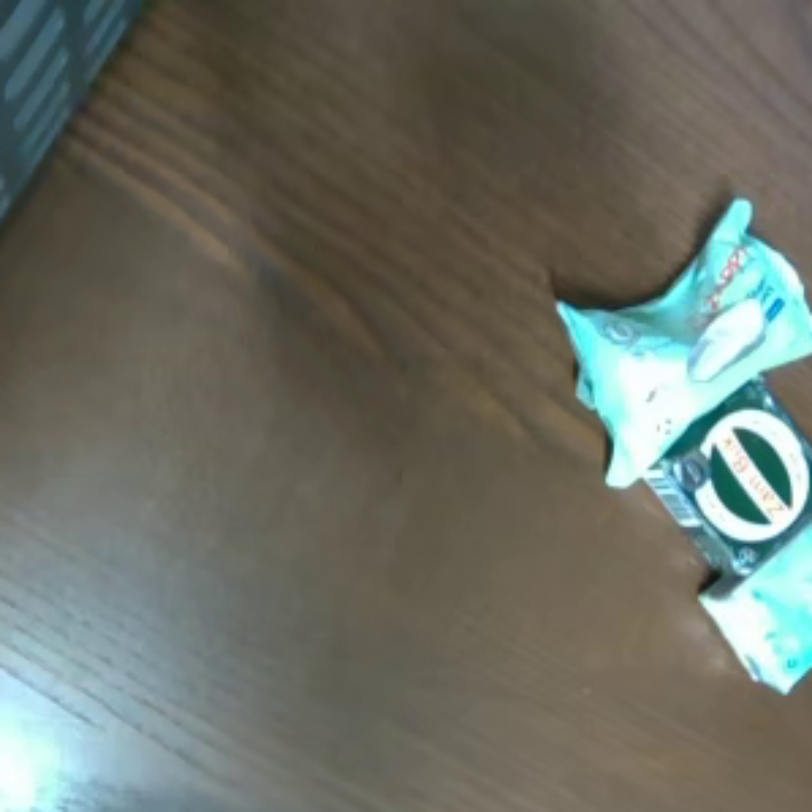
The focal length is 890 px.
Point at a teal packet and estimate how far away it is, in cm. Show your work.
Position in the image: (669, 351)
Edges: (582, 400), (798, 274)
Span in pixels = √((798 - 582)² + (400 - 274)²) = 250 px
Physical span ≈ 10.8 cm
Distance from the camera = focal length × physical span / span in pixels = 890 × 10.8 / 250 = 38.4 cm
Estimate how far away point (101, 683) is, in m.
0.336
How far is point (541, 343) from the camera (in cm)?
37.8
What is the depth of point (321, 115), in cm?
35.6
